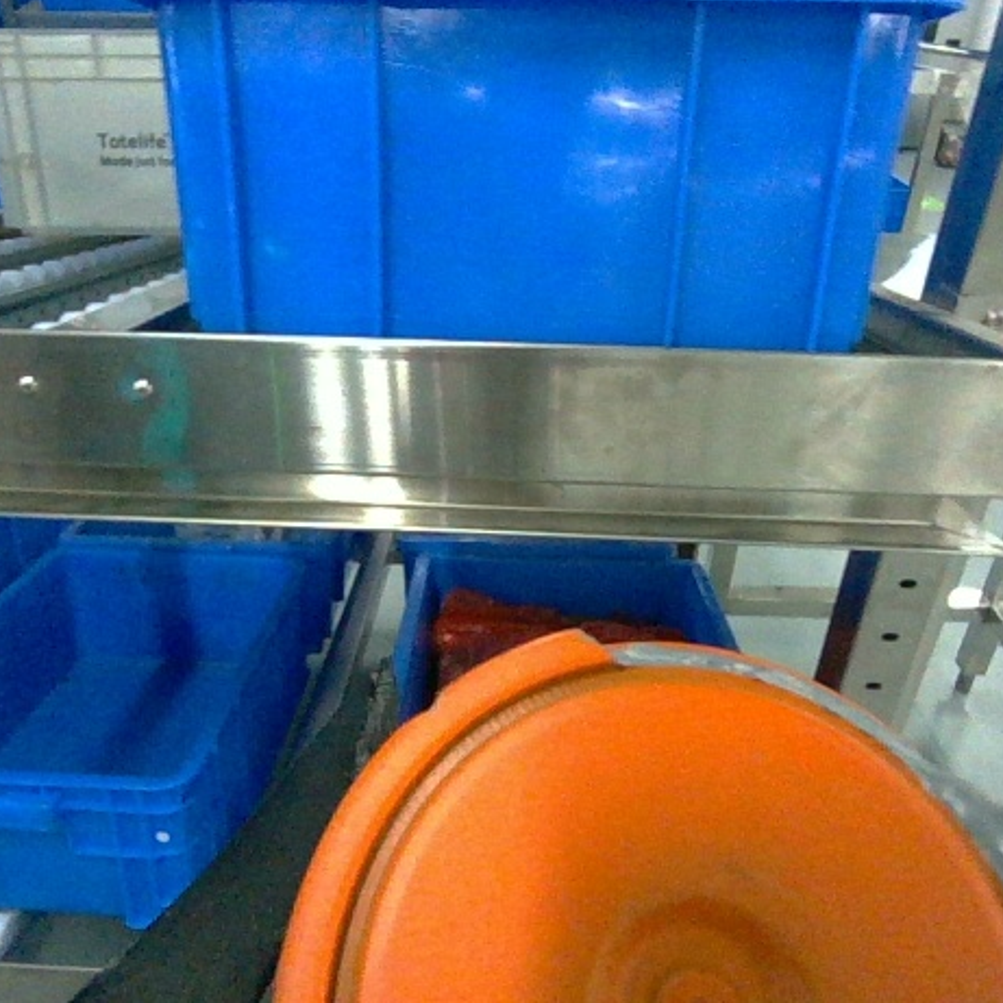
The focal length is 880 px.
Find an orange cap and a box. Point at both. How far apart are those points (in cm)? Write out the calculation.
Orange cap: pixel (595, 830), depth ≈ 7.6 cm
Box: pixel (468, 149), depth ≈ 38.0 cm
Offset in the image plane ≈ 18.3 cm
Depth offset = 38.0 - 7.6 = 30.4 cm
Straight-line distance = √(offset in the image plane² + depth offset²) = √(18.3² + 30.4²) = 35.5 cm
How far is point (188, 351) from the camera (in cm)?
40.6
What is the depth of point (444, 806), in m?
0.07
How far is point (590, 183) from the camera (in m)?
0.38
